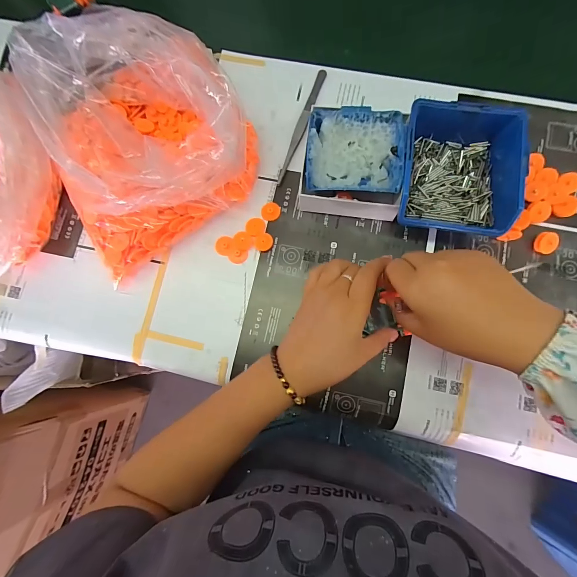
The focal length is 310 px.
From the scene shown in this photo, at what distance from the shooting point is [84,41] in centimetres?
30.5

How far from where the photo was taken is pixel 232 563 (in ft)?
0.55

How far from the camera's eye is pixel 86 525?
24.1cm

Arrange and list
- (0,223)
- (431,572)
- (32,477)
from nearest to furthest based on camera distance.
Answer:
(431,572) → (0,223) → (32,477)

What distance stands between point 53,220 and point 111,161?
0.10 m

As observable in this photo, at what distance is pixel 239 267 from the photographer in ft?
1.16

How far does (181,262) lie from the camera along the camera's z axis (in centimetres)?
36.3

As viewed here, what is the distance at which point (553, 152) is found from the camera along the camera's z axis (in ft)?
1.17

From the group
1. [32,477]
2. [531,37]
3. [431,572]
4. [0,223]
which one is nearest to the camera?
[431,572]

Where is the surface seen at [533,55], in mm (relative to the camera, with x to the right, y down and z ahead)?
(575, -546, 721)

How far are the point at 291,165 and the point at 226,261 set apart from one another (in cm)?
13.8

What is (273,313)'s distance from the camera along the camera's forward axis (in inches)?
13.59

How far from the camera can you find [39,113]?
0.32m

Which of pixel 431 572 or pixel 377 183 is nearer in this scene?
pixel 431 572

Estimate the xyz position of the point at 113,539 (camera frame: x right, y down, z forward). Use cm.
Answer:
(-12.8, 18.4, 22.8)

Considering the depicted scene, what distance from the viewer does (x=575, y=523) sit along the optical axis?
0.80m

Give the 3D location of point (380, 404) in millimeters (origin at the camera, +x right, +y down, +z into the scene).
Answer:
(96, 121, 321)

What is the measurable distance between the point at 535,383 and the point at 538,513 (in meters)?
1.04

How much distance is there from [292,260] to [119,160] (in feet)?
0.71

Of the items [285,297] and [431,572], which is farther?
[285,297]

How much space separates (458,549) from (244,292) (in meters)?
0.27

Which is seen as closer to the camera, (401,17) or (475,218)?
(475,218)

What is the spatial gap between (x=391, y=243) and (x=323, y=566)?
0.29 m
